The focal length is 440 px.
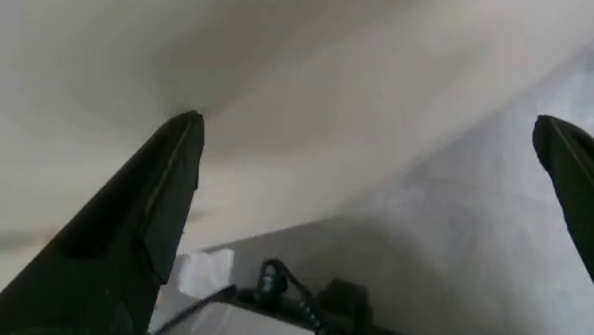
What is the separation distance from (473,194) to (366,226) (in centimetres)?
17.7

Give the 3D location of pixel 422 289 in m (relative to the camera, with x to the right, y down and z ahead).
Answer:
(0.198, 0.192, 0.687)

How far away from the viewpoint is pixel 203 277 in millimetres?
839

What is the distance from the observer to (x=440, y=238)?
0.667 meters

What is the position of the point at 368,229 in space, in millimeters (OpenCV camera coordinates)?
(117, 99, 711)

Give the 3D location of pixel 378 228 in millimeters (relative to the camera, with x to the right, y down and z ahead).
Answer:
(131, 96, 704)

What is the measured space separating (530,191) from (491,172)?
6.0 centimetres

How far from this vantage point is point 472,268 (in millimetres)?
652

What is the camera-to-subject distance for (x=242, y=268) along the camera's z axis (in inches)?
31.74

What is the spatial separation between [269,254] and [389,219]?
22.4 centimetres

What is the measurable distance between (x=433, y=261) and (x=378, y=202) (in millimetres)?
124

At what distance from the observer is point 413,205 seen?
0.677 metres

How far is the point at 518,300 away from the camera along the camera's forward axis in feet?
2.057

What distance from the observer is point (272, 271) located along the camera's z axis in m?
0.550

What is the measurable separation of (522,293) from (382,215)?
233 millimetres

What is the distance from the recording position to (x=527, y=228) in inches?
24.21

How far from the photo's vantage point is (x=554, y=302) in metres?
0.607
